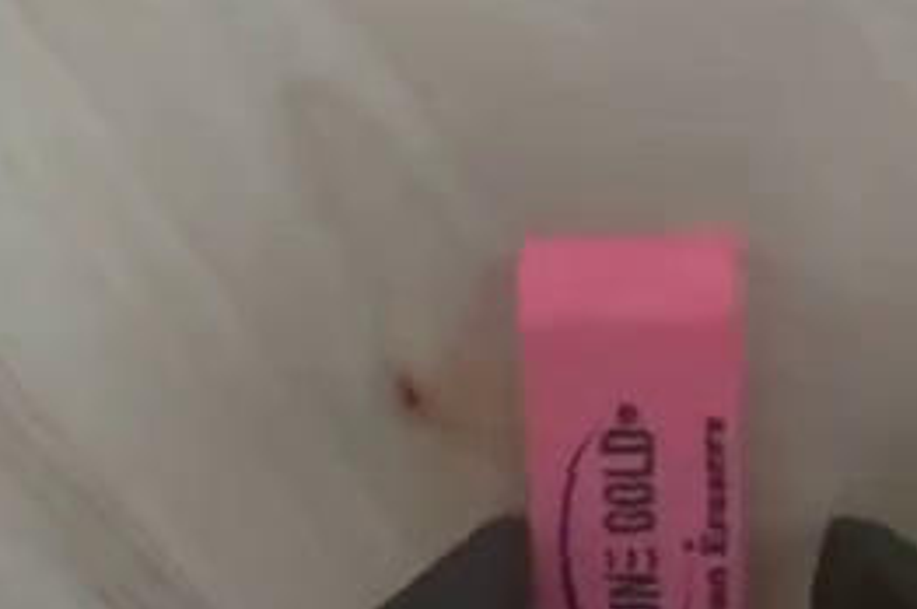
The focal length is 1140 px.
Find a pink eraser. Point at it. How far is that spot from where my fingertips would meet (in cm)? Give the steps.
Where the fingertips would meet: pixel (687, 566), depth ≈ 10.9 cm
Pink eraser: pixel (635, 551), depth ≈ 9.0 cm
Ahead = object depth - fingertip depth = 9.0 - 10.9 = -1.9 cm
Right of the fingertips ≈ -0.6 cm
Down from the fingertips ≈ -0.4 cm
Straight-line distance = sqrt(ahead^2 + right^2 + down^2) = sqrt((-1.9)^2 + (-0.6)^2 + (-0.4)^2) = 2.0 cm
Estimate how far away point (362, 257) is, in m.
0.091
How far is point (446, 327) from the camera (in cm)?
9.2
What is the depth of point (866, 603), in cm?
9.1
